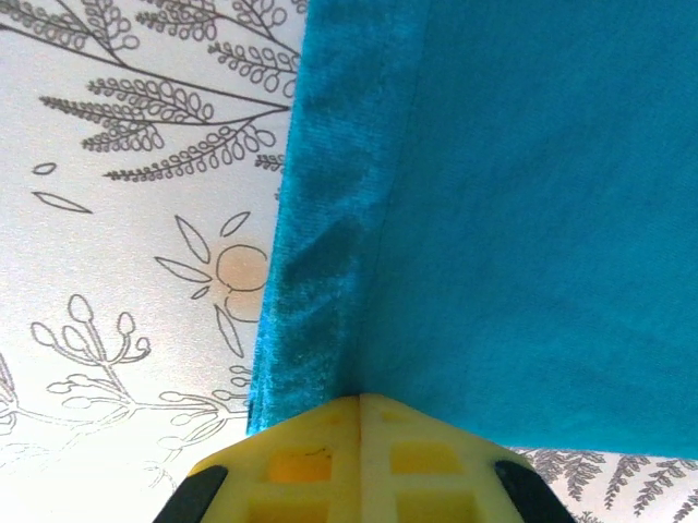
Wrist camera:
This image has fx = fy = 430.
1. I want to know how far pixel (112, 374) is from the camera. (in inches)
The depth is 3.5 inches.
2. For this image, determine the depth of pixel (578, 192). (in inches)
Somewhere near 3.4 inches.
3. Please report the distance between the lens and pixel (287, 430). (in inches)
Its depth is about 2.9 inches.
